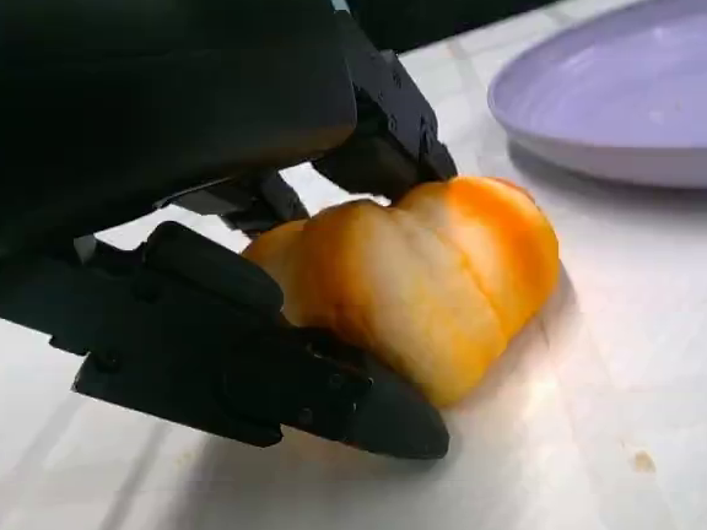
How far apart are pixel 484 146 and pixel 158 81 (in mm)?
201

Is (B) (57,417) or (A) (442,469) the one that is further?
(B) (57,417)

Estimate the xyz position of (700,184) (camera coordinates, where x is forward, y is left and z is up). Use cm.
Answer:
(14.7, -10.8, 2.5)

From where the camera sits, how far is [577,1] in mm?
393

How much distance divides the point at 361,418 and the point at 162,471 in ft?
0.27

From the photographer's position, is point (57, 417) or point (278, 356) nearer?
point (278, 356)

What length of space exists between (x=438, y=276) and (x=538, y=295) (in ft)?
0.11

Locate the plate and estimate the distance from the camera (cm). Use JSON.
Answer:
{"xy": [653, 93], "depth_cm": 21.9}

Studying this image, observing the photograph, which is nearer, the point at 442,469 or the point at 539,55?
the point at 442,469

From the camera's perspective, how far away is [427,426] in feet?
0.34

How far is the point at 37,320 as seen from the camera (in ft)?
0.24

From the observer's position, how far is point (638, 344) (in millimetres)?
121

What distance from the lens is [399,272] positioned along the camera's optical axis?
11.2 centimetres

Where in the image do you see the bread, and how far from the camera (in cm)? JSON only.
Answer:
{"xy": [426, 277], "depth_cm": 11.4}

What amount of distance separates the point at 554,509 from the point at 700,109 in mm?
183

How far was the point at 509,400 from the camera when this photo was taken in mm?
121

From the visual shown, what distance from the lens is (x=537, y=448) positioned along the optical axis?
10.9 cm

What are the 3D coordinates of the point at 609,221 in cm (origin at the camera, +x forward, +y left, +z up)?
(16.2, -8.7, 1.5)

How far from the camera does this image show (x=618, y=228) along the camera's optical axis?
0.517 feet
